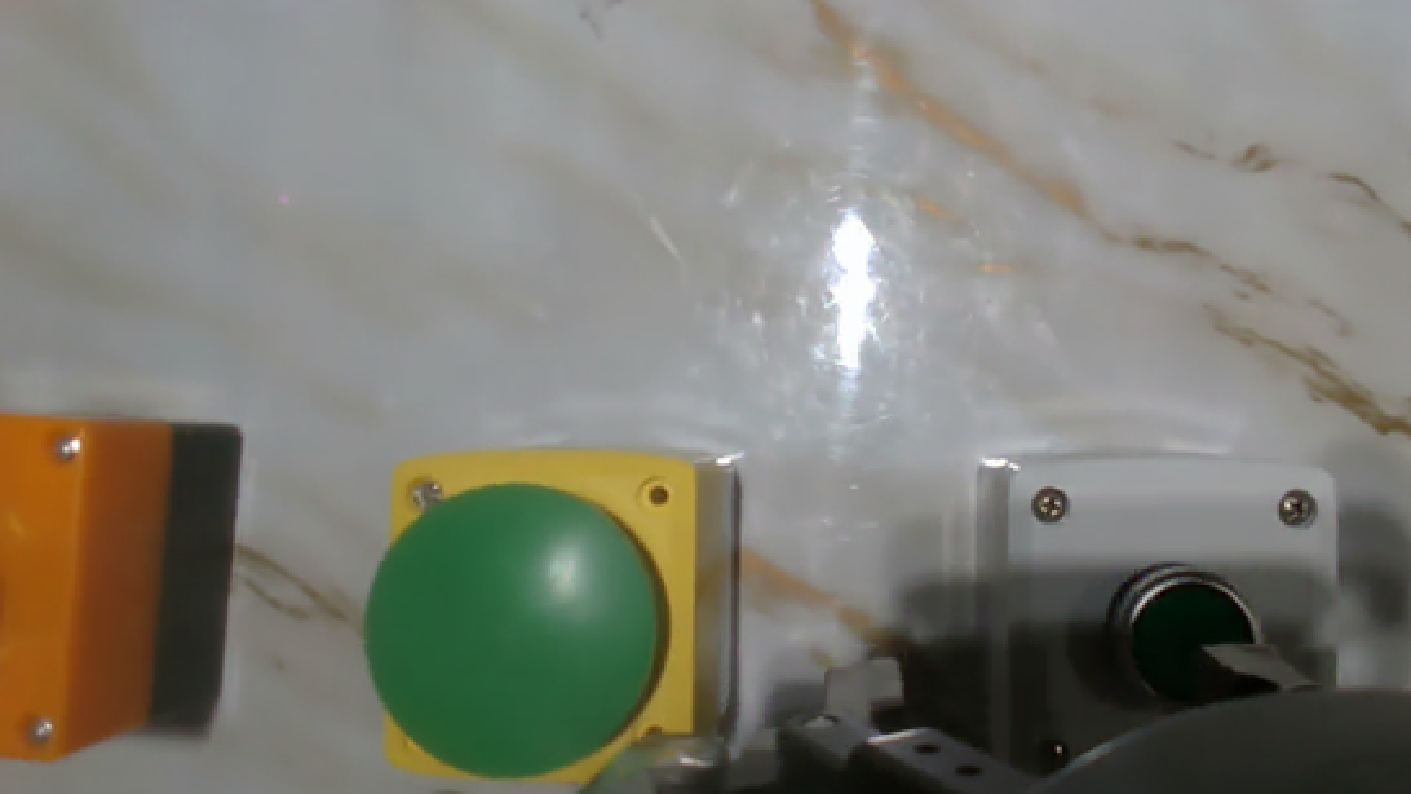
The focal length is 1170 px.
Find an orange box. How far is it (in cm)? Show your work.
Location: (83, 466)
Opposite edges: (86, 420), (86, 746)
Size in pixels = 746 - 420 = 326 px
Actual size ≈ 7.7 cm
Distance = focal length * actual size / size in pixels = 1170 * 7.7 / 326 = 27.6 cm
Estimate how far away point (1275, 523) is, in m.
0.250
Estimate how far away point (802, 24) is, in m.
0.330
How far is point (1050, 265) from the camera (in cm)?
32.7
